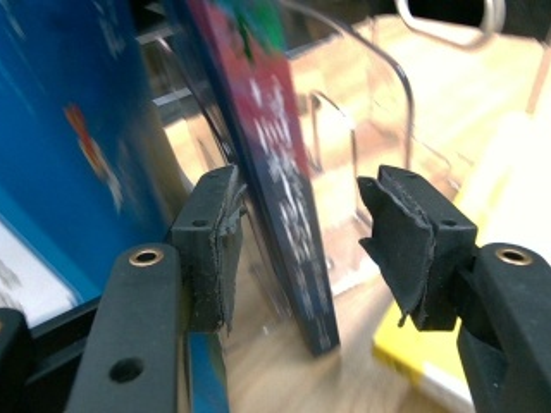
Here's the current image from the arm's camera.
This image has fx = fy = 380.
Question: What's the as-the-crow-flies distance from the red-covered book at (284, 172) to the surface at (395, 233), in cm?
Answer: Approx. 3.6 centimeters.

Question: The surface at (26, 215) and the surface at (493, 183): which is further from the camera?
Answer: The surface at (493, 183).

Question: How far away from the viewer does the red-covered book at (284, 172) sit, in cm?
Answer: Approx. 11.1 centimeters.

Question: Guess how far the surface at (395, 233) is from the lens. [cm]
Answer: Approx. 9.7 centimeters.

Question: The surface at (259, 269) vs the surface at (422, 195): how much deeper into the scene is the first, in cm?
Answer: Approx. 14.9 centimeters.

Question: For the surface at (333, 283) and the surface at (402, 186), whose distance to the camera is larger?
Answer: The surface at (333, 283).

Question: How far do you reckon the surface at (402, 186) is from the surface at (259, 269), in cm?
Answer: Approx. 15.6 centimeters.

